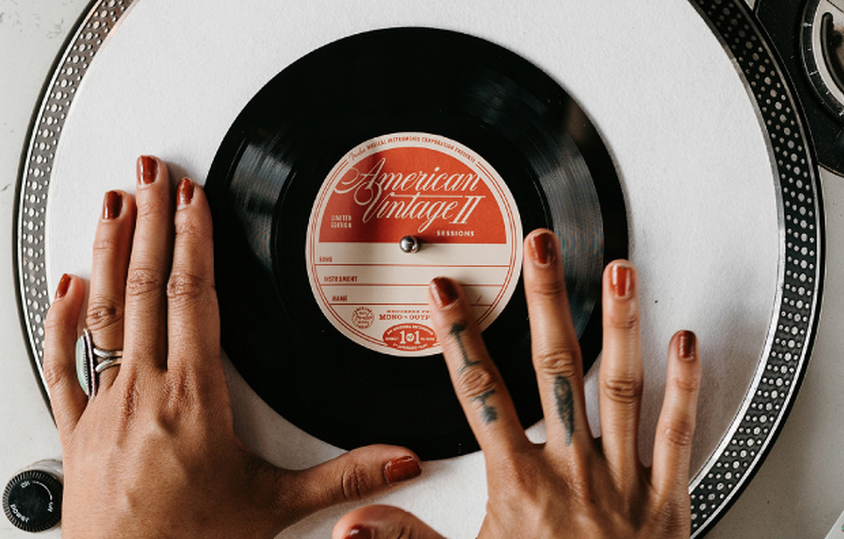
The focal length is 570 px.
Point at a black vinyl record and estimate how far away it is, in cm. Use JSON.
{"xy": [297, 172], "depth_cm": 23.3}
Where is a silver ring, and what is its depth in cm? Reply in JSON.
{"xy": [93, 362], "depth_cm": 23.7}
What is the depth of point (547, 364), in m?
0.217
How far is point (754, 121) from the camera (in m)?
0.236
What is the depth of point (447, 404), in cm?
23.0
